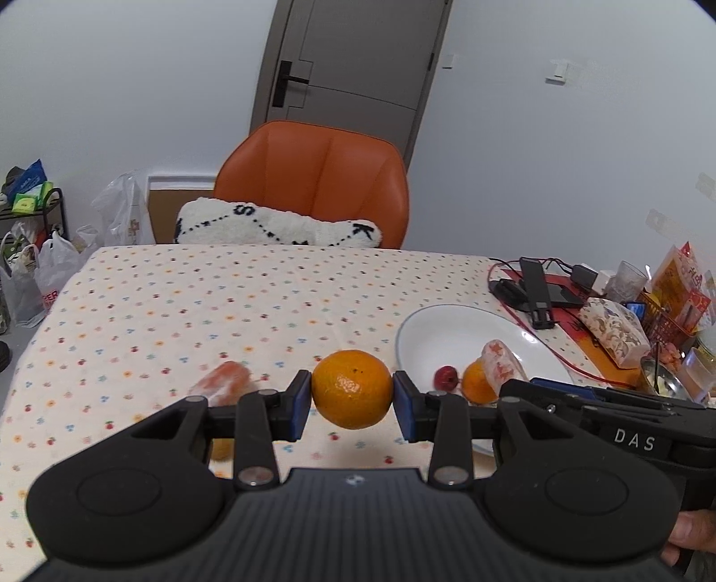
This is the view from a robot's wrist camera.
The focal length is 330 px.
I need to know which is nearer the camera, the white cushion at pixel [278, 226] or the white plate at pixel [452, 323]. white plate
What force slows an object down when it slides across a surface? Friction
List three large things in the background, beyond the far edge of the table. A chair, a cushion and a door
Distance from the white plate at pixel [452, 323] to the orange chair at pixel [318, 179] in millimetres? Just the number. 587
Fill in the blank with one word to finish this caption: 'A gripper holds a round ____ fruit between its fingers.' Orange
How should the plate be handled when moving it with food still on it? Keep it level and move slowly
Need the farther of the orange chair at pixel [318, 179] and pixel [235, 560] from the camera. orange chair at pixel [318, 179]
